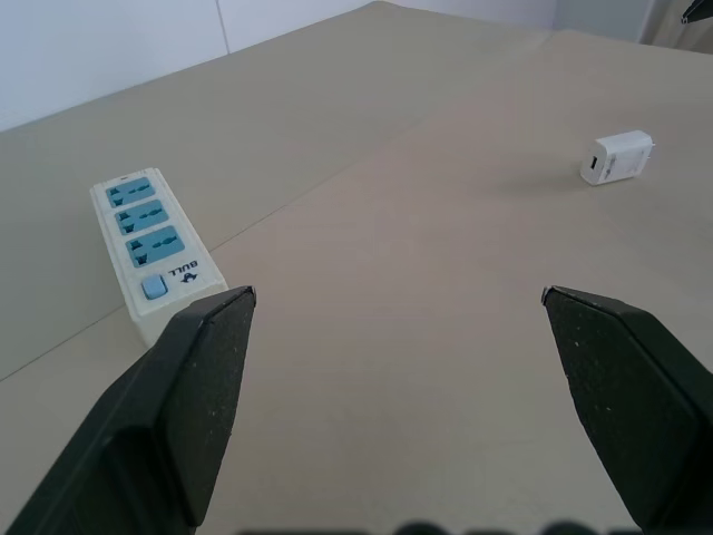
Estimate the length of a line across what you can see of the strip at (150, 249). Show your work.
Actual size: about 5.3 cm
Endpoints: (114, 270), (191, 227)
Size in pixels = sqrt((191 - 114)^2 + (270 - 227)^2) = 88 px
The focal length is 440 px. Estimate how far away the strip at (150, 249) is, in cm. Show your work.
Distance = focal length * actual size / size in pixels = 440 * 5.3 / 88 = 26.5 cm
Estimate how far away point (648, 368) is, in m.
0.066
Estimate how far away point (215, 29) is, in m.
0.626
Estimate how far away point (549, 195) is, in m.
0.361
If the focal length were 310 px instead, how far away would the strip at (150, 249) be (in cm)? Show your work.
Distance = focal length * actual size / size in pixels = 310 * 5.3 / 88 = 18.7 cm
